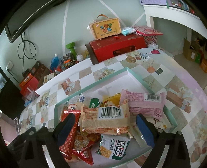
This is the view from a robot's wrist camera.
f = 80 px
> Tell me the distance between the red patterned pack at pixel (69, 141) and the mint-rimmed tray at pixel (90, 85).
~17.8 cm.
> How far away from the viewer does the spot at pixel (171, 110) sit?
~14.9 cm.
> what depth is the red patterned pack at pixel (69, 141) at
~12.6 cm.
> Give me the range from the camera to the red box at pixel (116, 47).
~40.0 cm.
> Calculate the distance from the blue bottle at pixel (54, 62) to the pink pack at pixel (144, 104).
~65.1 cm.
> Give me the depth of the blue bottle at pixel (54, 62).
~50.4 cm.
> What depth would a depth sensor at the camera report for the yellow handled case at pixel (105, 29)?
~42.8 cm.
